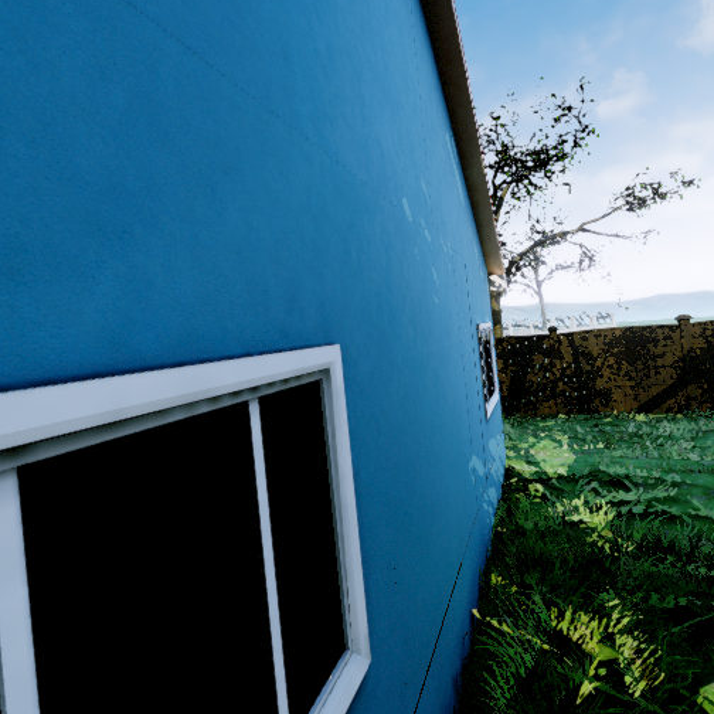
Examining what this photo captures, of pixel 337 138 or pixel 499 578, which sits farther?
pixel 499 578

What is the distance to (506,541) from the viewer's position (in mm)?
5908

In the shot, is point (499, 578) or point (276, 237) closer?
point (276, 237)

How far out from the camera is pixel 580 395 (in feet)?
42.7

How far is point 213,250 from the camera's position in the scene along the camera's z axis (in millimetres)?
1281

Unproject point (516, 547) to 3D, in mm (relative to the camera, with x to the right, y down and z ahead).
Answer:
(2023, 2413, 6039)

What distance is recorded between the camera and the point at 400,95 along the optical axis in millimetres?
3487

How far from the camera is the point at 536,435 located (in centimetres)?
1137

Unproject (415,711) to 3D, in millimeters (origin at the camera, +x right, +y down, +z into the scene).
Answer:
(325, 1997, 2704)

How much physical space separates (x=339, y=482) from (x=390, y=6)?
3.61m

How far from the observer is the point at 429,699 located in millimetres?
2985

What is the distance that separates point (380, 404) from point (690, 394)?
41.7 feet

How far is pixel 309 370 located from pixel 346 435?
41cm

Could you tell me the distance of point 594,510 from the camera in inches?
270

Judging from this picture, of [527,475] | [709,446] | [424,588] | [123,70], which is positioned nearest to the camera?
[123,70]

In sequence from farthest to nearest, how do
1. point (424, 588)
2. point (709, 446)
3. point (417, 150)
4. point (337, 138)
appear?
point (709, 446) > point (417, 150) > point (424, 588) > point (337, 138)

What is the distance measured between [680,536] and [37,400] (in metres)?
7.11

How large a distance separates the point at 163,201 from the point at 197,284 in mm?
226

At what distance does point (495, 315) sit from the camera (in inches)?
755

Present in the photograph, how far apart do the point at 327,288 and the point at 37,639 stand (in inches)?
58.9

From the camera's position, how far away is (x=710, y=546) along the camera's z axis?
19.2ft

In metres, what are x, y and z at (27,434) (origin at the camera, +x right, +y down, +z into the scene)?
(-0.57, 0.13, 0.77)

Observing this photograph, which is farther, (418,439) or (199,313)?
(418,439)
